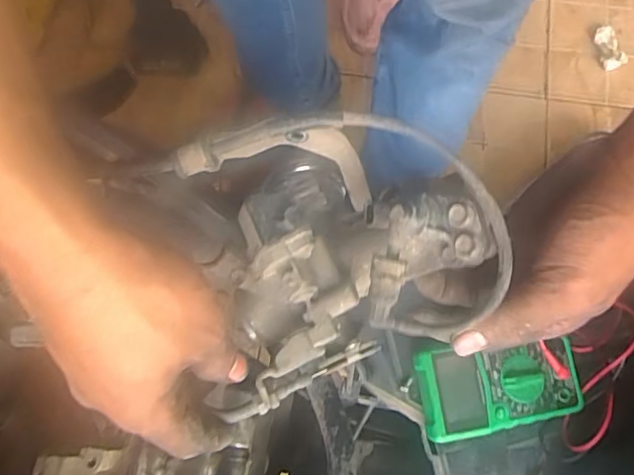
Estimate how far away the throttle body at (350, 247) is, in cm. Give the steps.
Edges: (173, 156), (508, 287)
Physical span ≈ 18.4 cm
Span in the image = √((508 − 173)² + (287 − 156)²) = 360 px
Focal length ≈ 550 px
Distance from the camera = focal length × physical span ÷ span in the image = 550 × 18.4 ÷ 360 = 28.1 cm
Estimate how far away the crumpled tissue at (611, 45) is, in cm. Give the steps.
Edges: (597, 27), (617, 68)
Physical span ≈ 7.7 cm
Span in the image = √((617 − 597)² + (68 − 27)²) = 46 px
Distance from the camera = focal length × physical span ÷ span in the image = 550 × 7.7 ÷ 46 = 92.1 cm
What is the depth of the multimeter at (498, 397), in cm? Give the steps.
Edges: (419, 395), (575, 364)
Physical span ≈ 13.7 cm
Span in the image = √((575 − 419)² + (395 − 364)²) = 159 px
Distance from the camera = focal length × physical span ÷ span in the image = 550 × 13.7 ÷ 159 = 47.4 cm
